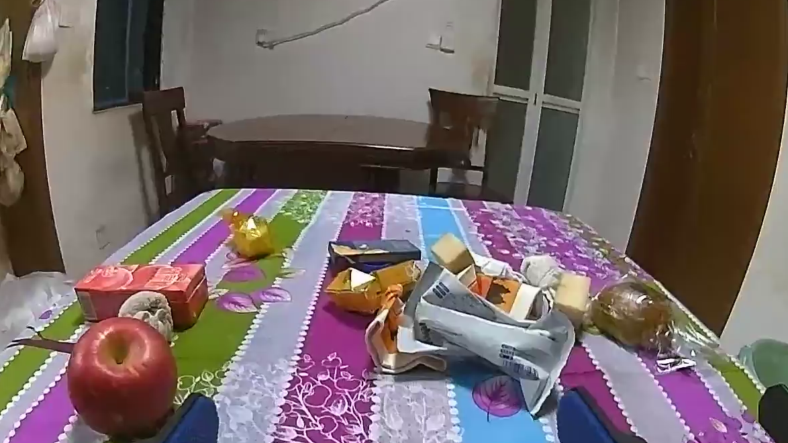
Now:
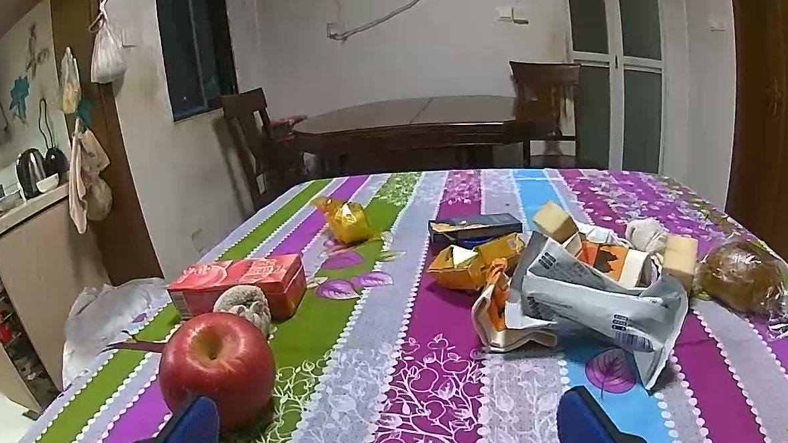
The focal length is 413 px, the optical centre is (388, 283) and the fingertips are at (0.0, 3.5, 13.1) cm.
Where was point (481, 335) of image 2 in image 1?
[373, 356]
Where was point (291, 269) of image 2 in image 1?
[195, 279]
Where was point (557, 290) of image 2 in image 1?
[448, 319]
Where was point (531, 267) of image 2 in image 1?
[425, 295]
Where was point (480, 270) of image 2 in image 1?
[376, 294]
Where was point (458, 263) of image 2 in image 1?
[356, 286]
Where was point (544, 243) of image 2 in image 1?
[439, 274]
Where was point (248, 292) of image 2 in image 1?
[153, 298]
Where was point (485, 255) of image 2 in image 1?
[382, 280]
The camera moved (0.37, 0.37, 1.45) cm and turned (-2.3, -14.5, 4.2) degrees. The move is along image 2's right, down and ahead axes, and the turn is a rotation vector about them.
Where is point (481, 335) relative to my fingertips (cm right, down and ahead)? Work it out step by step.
In image 1: (373, 356)
Lens distortion: small
Without the rotation = (373, 356) rotated by (2.3, 14.5, -4.2) degrees = (484, 338)
Disparity in x = 484 - 481 = 3 px, too small to triangulate
Depth by eye ≈ 29.3 cm
Right of the camera ≈ 6.7 cm
Down from the camera ≈ 3.8 cm
Offset = (right, down, depth) - fingertips = (6.7, 3.8, 29.3) - (0.0, 3.5, 13.1) = (6.7, 0.3, 16.2) cm
Between the fingers? no
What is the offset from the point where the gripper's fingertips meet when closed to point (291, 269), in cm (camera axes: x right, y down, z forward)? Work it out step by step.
In image 1: (195, 279)
Lens distortion: too large to triangulate
Depth by eye ≈ 37.4 cm
Right of the camera ≈ -9.0 cm
Down from the camera ≈ -1.3 cm
Offset = (right, down, depth) - fingertips = (-9.0, -1.3, 37.4) - (0.0, 3.5, 13.1) = (-9.0, -4.8, 24.3) cm
Between the fingers? no
